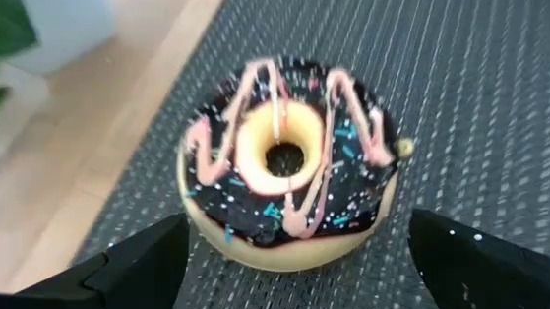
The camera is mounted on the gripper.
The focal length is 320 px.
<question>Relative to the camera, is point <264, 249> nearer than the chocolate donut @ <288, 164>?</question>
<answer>yes</answer>
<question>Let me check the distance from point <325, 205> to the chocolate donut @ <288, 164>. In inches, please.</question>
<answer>I'd say 1.5 in.</answer>
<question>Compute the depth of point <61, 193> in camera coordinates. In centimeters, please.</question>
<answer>Depth: 14.9 cm.</answer>
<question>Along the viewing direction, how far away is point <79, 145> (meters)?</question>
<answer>Its depth is about 0.160 m.</answer>
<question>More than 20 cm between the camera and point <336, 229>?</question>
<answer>no</answer>
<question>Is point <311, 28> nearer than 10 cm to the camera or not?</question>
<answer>no</answer>
